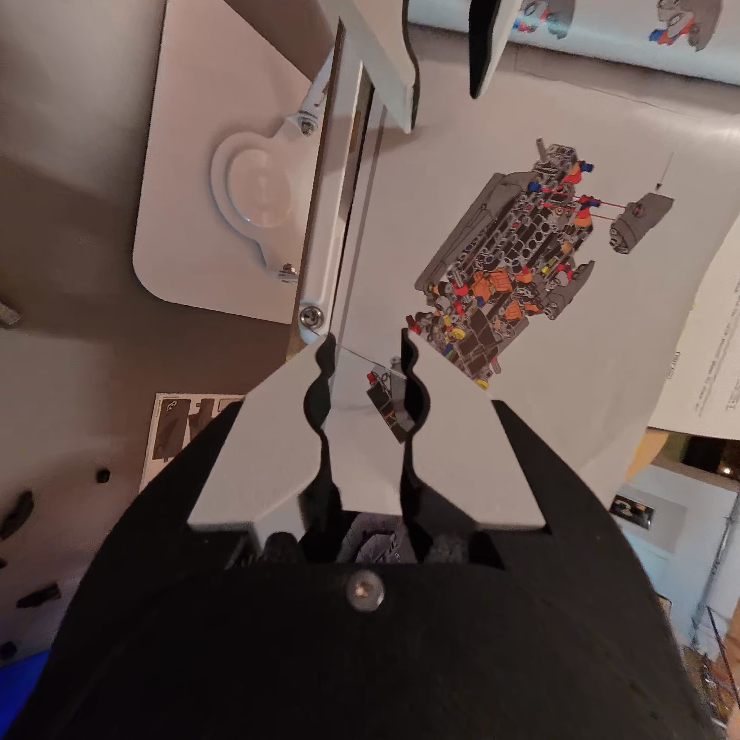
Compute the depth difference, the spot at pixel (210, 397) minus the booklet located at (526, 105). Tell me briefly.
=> 163 millimetres farther.
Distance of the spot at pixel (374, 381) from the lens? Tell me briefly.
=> 181 millimetres.
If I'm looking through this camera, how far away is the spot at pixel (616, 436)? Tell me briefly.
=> 194 millimetres or so.
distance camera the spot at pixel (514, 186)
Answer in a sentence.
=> Its depth is about 158 millimetres.
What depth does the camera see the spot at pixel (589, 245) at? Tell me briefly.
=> Looks like 168 millimetres.
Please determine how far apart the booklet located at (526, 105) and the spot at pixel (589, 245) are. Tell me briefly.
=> Roughly 74 millimetres in a straight line.
